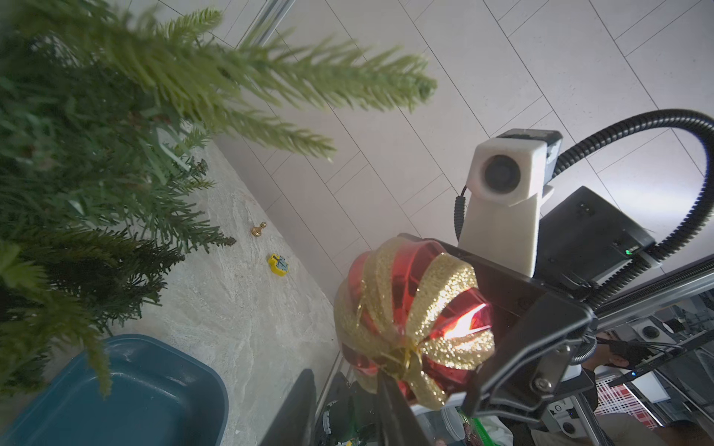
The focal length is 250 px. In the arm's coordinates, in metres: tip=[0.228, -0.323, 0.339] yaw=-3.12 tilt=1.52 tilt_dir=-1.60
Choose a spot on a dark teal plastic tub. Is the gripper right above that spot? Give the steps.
Dark teal plastic tub: at (164, 406)
Where the gripper would land: below the picture
Offset right in the picture ≈ 0.018 m
Offset up in the picture ≈ 0.105 m
Picture right, in the arm's axes = (cos(yaw), sin(yaw)) = (cos(-3.12), sin(-3.12)) = (-1.000, -0.022)
Picture up, in the arm's axes = (-sin(yaw), cos(yaw)) = (0.022, -1.000)
Move = offset right * picture right + offset up * picture up = 0.018 * (-1.000, -0.022) + 0.105 * (0.022, -1.000) = (-0.016, -0.105) m
New position = tip + move = (0.228, -0.323) + (-0.016, -0.105) = (0.212, -0.428) m
Distance to move = sqrt((-0.016)^2 + (-0.105)^2) = 0.106 m
Lined up (within 0.02 m)? 0.106 >= 0.02, so no
